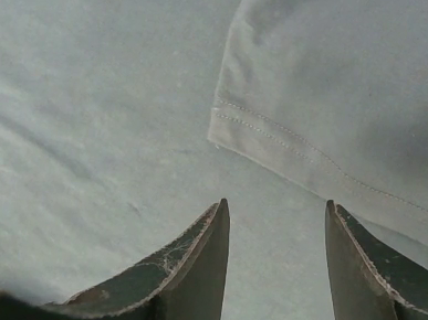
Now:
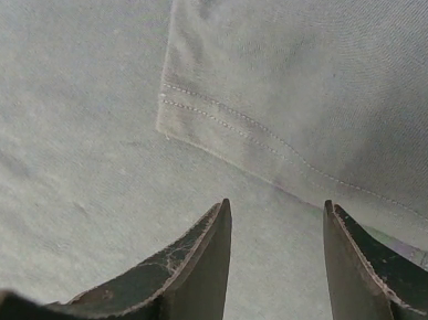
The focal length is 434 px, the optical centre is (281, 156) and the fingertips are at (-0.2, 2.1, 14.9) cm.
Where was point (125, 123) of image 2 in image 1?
[179, 133]
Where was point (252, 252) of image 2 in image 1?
[288, 252]
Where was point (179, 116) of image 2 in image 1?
[229, 128]
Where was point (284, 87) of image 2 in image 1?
[324, 105]
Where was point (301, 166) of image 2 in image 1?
[336, 174]
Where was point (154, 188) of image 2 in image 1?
[201, 191]
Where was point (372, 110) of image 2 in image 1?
[402, 126]
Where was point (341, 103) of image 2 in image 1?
[375, 119]
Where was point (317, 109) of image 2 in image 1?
[354, 125]
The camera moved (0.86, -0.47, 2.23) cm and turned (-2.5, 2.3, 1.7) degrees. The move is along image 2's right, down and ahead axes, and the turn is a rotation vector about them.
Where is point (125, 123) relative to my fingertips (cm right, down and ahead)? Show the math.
Same point in image 1: (179, 133)
Lens distortion: small
Without the rotation = (179, 133) rotated by (2.5, -2.3, -1.7) degrees = (159, 117)
Disparity in x = 159 - 125 = 34 px
Pixels from centre = 159 - 281 = -122 px
Depth = (focal length × move right - pixels from centre × move ahead) / disparity = (434 × 0.86 - (-122) × 2.23) / 34 = (373.24 - (-272.06)) / 34 = 645.3 / 34 = 19.0 cm
Right of the camera = (x - centre x) × depth / focal length = (125 - 281) × 19.0 / 434 = -6.8 cm
Down from the camera = (y - centre y) × depth / focal length = (123 - 156) × 19.0 / 434 = -1.4 cm
From the fingertips = (right, down, depth) - fingertips = (-6.8, -1.4, 19.0) - (-0.2, 2.1, 14.9) = (-6.6, -3.5, 4.1) cm
Would the fingertips close on that exact spot? no
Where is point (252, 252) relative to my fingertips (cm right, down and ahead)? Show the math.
Same point in image 1: (288, 252)
Lens distortion: small
Without the rotation = (288, 252) rotated by (2.5, -2.3, -1.7) degrees = (273, 232)
Disparity in x = 273 - 252 = 21 px
Pixels from centre = 273 - 281 = -8 px
Depth = (focal length × move right - pixels from centre × move ahead) / disparity = (434 × 0.86 - (-8) × 2.23) / 21 = (373.24 - (-17.84)) / 21 = 391.08 / 21 = 18.6 cm
Right of the camera = (x - centre x) × depth / focal length = (252 - 281) × 18.6 / 434 = -1.2 cm
Down from the camera = (y - centre y) × depth / focal length = (252 - 156) × 18.6 / 434 = 4.1 cm
From the fingertips = (right, down, depth) - fingertips = (-1.2, 4.1, 18.6) - (-0.2, 2.1, 14.9) = (-1.0, 2.0, 3.7) cm
Would the fingertips close on that exact spot? no
